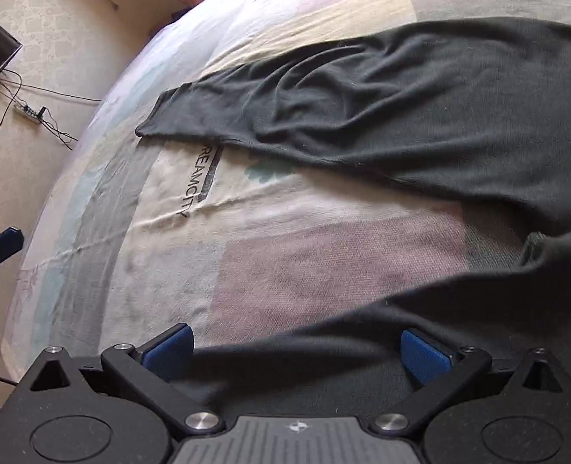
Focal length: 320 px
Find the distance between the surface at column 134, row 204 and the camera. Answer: I'd estimate 15.0 inches.
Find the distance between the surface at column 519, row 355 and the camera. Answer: I'd estimate 4.1 inches.
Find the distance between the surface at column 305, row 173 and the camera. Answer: I'd estimate 9.3 inches.
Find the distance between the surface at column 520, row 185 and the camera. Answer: I'd estimate 5.3 inches.
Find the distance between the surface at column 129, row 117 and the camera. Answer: I'd estimate 25.1 inches.
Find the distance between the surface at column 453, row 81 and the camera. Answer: I'd estimate 7.7 inches.
